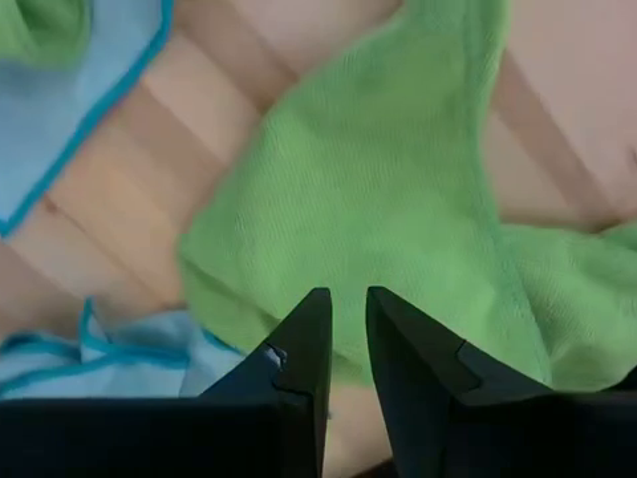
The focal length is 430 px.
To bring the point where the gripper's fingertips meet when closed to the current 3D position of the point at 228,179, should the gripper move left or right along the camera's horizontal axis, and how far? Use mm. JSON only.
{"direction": "left", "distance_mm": 53}

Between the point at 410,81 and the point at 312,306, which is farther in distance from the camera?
the point at 410,81

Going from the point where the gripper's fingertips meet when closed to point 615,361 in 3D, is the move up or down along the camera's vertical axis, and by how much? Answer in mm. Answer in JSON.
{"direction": "down", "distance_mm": 40}

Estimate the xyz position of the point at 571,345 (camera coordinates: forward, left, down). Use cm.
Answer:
(20.0, -11.7, 5.0)

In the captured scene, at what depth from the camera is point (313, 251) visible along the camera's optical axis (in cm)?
20.1

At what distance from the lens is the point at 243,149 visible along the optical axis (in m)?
0.209

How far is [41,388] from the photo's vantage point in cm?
23.6

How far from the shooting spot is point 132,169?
0.219 m

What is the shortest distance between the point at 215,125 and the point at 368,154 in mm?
74

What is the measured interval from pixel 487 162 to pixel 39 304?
0.270m

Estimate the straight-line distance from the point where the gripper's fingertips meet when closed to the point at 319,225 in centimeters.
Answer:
9.3

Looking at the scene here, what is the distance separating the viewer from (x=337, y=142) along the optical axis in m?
0.188

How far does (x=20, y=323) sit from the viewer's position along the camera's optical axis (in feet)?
0.898

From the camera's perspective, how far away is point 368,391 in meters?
0.269

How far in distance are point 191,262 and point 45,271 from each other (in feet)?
0.334

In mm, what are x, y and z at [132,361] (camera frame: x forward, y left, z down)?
(240, 104, 68)

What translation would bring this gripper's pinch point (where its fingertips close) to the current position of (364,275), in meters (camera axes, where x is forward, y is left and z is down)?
(0.092, -0.011, -0.001)

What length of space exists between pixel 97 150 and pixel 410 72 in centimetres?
15.6

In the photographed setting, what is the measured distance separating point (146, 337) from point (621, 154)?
10.47 inches

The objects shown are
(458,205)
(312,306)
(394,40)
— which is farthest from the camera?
(458,205)

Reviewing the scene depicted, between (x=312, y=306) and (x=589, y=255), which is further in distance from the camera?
(x=589, y=255)

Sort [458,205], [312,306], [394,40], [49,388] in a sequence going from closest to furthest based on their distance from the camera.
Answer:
[312,306] → [394,40] → [458,205] → [49,388]

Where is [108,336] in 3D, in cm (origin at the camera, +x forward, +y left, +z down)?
(26.2, 12.8, 5.9)

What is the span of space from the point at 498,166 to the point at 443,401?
163 mm

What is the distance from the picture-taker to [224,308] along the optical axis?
8.84 inches

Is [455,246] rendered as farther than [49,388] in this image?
No

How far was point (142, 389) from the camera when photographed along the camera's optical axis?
0.246 m
